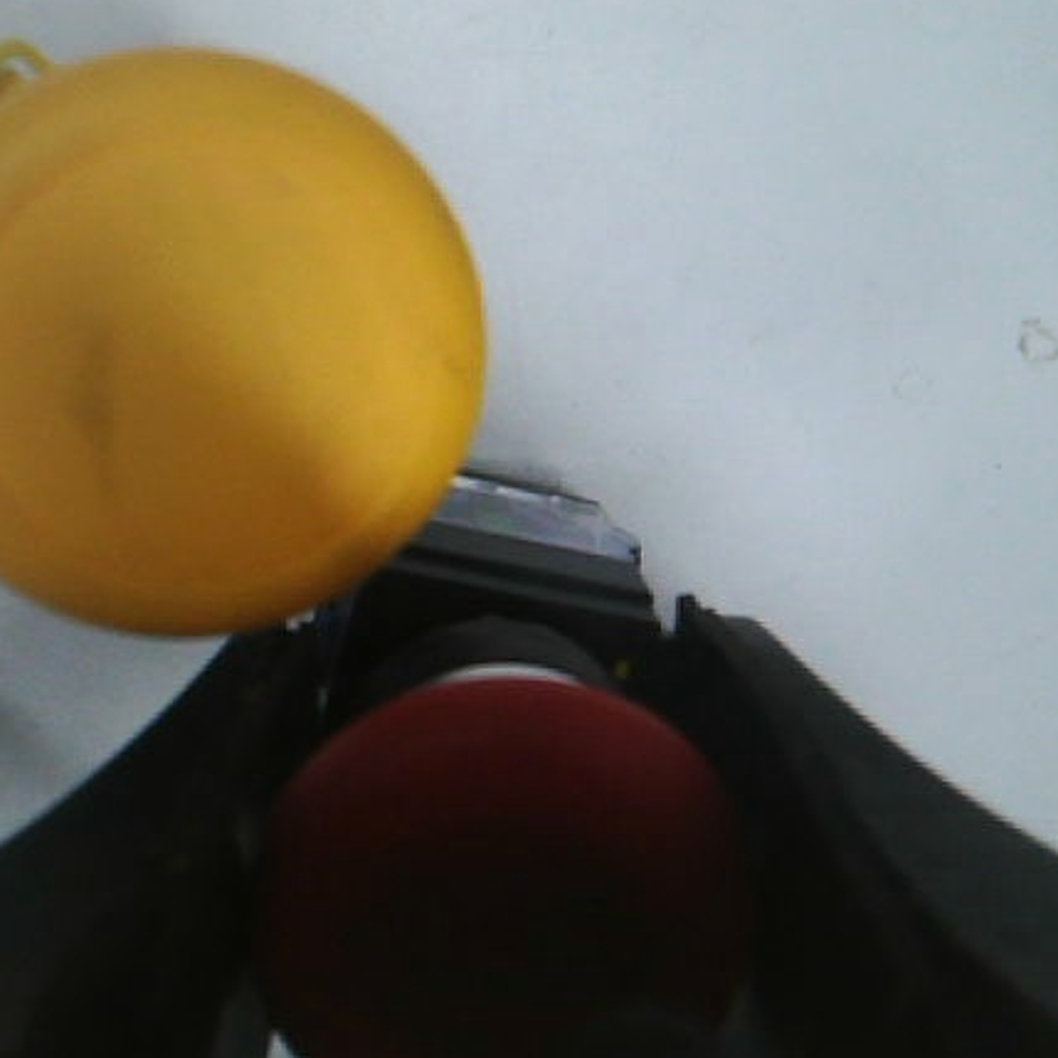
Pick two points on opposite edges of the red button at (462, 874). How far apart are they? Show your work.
Real size ≈ 3.7 cm
Edge pixels: (265, 874), (746, 874)
Size in the image = 746 − 265 = 481 px
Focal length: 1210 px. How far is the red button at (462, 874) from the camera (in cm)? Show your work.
Depth = focal length × real size / size in the image = 1210 × 3.7 / 481 = 9.3 cm
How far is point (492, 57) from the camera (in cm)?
15.3
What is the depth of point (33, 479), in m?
0.07
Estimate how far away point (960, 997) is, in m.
0.07
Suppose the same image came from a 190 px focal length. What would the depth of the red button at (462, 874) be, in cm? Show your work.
Depth = focal length × real size / size in the image = 190 × 3.7 / 481 = 1.5 cm
